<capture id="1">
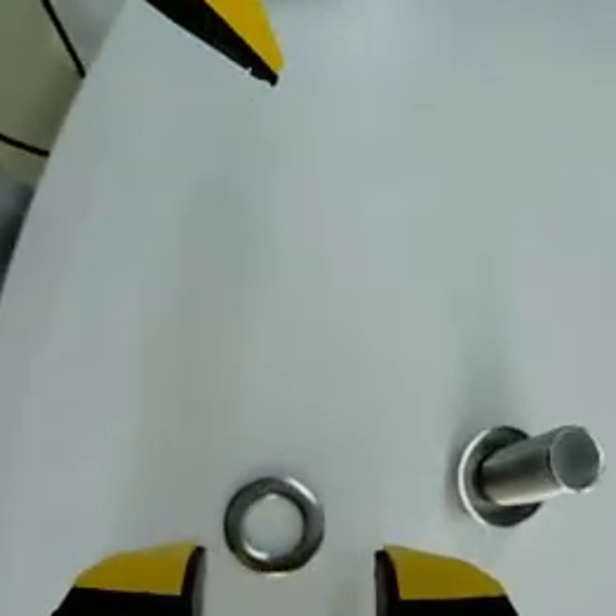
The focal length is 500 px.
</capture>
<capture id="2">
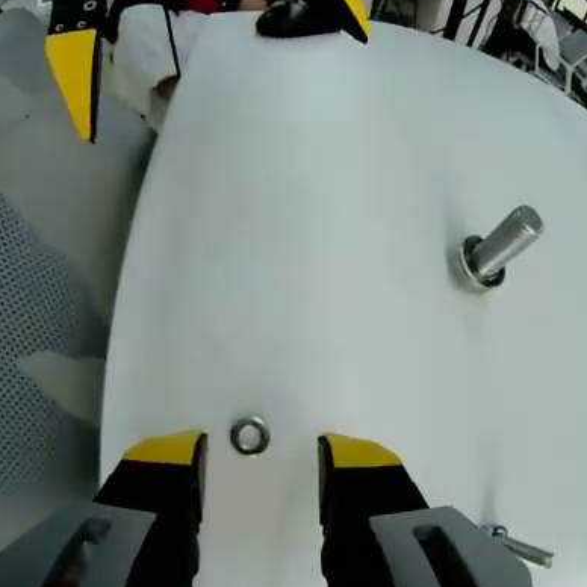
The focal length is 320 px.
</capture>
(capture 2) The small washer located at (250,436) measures 2 cm across.
